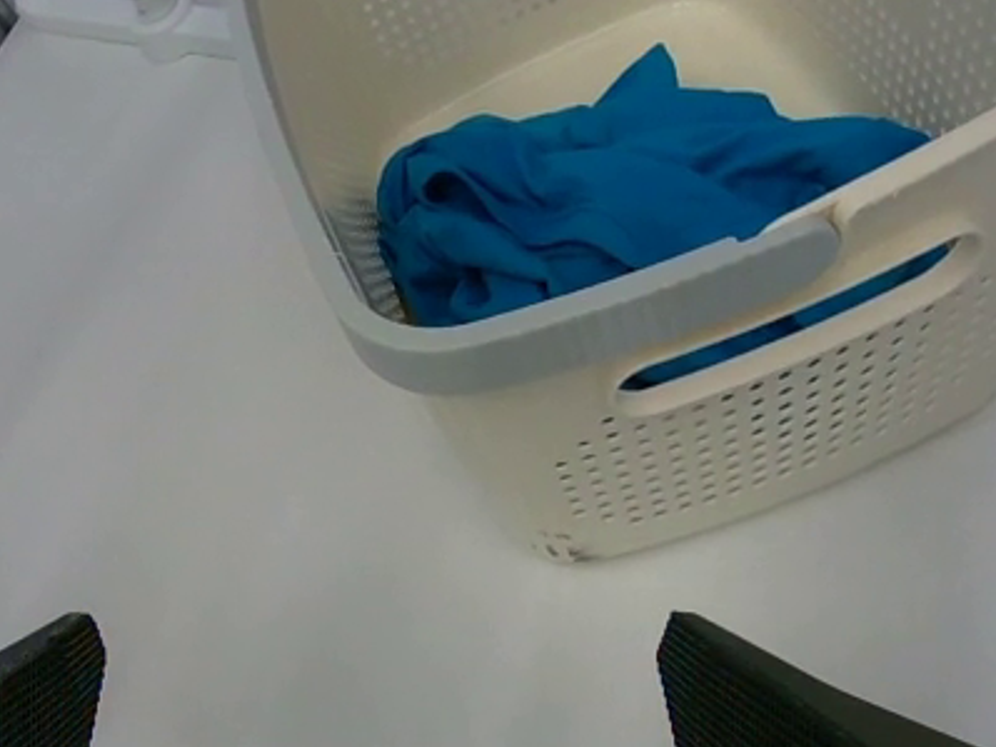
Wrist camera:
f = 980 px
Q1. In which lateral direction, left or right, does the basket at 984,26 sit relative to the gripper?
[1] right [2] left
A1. 1

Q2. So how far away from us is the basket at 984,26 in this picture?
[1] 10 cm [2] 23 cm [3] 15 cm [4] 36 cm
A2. 4

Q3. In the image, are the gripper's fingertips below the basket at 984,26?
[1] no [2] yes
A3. 2

